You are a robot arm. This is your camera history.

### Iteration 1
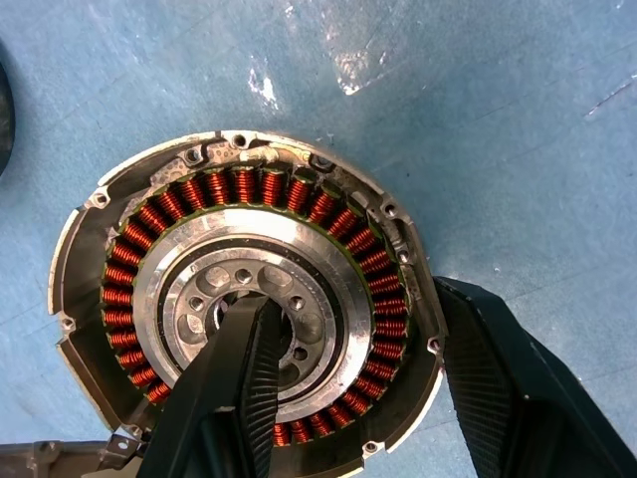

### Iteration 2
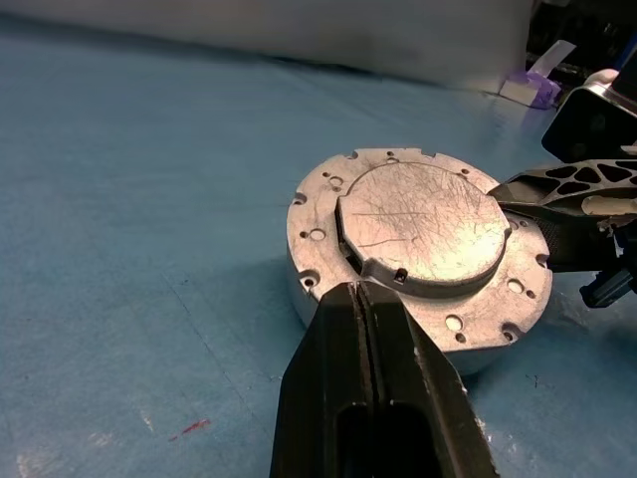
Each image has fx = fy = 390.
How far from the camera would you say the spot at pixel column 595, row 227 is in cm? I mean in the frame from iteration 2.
approx. 14.2 centimeters
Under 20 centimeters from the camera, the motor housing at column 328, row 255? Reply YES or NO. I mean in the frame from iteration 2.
YES
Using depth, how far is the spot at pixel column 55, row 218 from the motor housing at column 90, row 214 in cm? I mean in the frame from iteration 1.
approx. 5.5 centimeters
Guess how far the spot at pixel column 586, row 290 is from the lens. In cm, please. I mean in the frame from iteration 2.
approx. 18.5 centimeters
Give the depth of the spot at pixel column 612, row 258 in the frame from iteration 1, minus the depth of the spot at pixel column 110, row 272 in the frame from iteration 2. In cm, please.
-4.3 centimeters
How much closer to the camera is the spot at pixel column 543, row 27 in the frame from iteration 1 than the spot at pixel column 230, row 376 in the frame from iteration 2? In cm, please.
3.3 centimeters
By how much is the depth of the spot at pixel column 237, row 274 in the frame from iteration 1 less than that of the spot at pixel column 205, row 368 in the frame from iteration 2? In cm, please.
2.7 centimeters
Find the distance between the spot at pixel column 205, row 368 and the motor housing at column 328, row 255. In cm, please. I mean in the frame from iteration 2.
approx. 5.3 centimeters
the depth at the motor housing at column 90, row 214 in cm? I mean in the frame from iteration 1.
approx. 9.6 centimeters
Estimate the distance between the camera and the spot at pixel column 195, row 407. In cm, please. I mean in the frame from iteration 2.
approx. 11.1 centimeters
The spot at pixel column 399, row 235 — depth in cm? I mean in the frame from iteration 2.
approx. 12.1 centimeters
